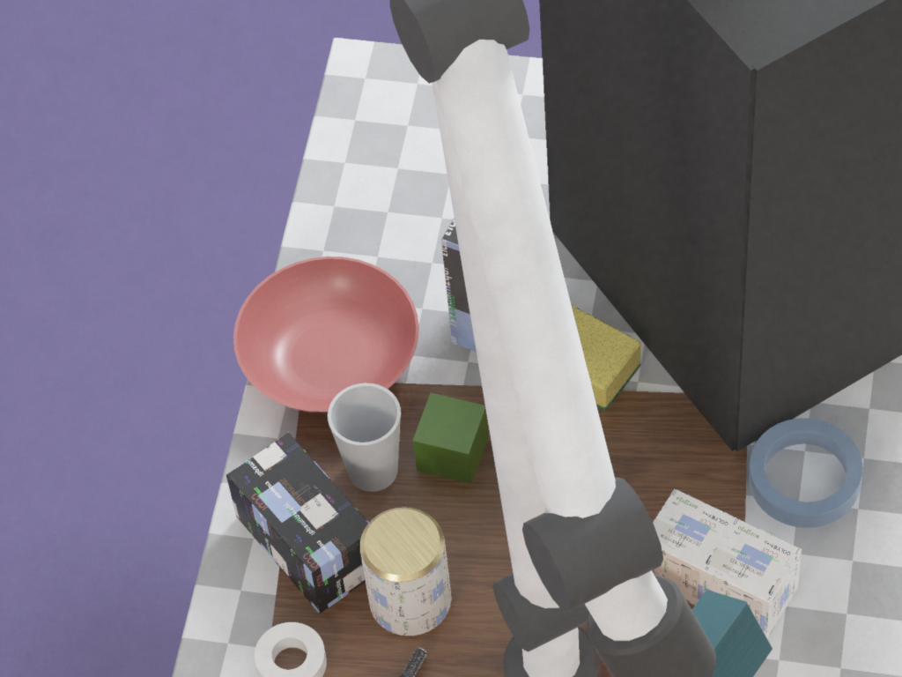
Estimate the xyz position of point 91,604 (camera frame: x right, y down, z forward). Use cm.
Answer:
(-43.3, 31.9, 337.1)

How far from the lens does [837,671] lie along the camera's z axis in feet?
8.116

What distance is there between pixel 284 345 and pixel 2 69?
1.291 metres

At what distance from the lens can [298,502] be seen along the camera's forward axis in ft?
8.230

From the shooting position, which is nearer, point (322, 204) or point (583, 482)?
point (583, 482)

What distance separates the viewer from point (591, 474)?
181.7 cm

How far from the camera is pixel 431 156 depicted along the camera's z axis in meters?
2.813

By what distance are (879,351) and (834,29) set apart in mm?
535

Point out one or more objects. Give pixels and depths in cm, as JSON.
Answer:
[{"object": "cube", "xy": [451, 438], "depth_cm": 256.4}]

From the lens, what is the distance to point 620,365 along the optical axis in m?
2.613

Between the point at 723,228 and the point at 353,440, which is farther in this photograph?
the point at 353,440

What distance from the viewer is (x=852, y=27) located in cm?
216.6

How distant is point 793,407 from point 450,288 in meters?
0.336

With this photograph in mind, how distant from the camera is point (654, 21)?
7.399 feet

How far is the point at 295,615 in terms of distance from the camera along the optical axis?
99.74 inches

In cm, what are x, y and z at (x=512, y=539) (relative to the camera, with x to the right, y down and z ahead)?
(4.9, 16.2, 226.7)

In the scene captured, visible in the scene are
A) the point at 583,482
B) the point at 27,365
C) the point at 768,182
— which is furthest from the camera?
the point at 27,365

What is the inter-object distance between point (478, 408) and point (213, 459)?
0.952m
